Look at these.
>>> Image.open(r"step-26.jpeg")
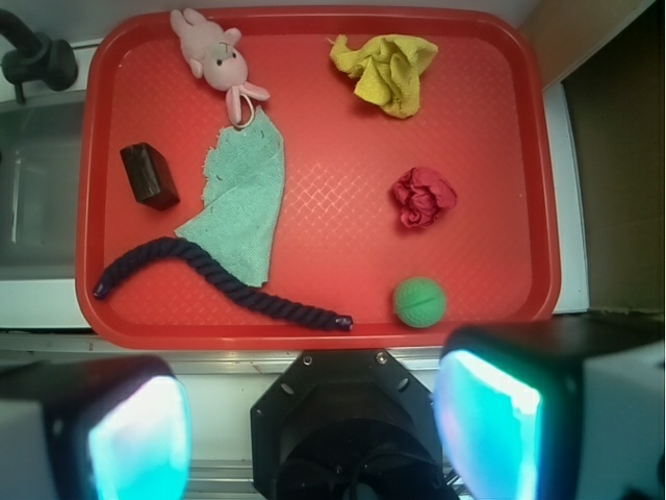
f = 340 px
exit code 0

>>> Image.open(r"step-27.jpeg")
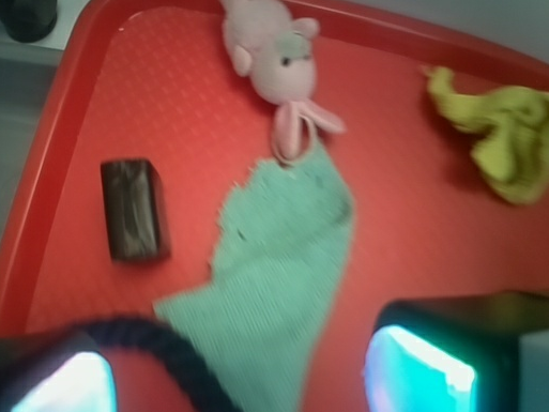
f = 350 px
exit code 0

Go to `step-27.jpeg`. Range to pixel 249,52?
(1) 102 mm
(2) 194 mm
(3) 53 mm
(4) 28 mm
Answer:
(2) 194 mm
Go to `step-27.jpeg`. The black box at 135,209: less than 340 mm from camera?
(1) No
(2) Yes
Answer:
(2) Yes
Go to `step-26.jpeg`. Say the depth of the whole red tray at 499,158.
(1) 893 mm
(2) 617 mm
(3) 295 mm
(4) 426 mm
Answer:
(3) 295 mm
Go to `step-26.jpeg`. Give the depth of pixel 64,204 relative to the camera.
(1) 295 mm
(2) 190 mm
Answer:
(1) 295 mm
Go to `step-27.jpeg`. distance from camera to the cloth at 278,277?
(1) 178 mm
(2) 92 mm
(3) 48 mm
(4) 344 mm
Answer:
(1) 178 mm
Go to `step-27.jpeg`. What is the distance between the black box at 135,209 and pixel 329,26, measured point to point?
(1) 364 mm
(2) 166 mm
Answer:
(2) 166 mm
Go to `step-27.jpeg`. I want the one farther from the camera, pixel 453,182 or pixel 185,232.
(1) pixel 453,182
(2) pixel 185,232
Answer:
(1) pixel 453,182
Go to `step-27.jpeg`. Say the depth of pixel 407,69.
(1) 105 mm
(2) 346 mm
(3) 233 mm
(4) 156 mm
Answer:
(3) 233 mm
